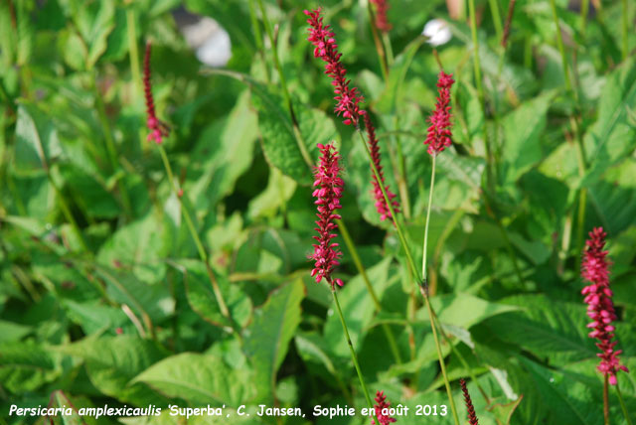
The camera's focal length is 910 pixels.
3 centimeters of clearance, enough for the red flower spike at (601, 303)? yes
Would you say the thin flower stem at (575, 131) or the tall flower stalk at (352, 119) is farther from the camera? the thin flower stem
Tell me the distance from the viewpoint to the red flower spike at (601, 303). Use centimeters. about 50.9 centimeters
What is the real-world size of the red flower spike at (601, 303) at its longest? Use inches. about 3.4 inches
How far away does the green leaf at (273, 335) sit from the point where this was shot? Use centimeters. about 68.0 centimeters
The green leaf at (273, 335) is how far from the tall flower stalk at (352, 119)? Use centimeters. about 23.0 centimeters
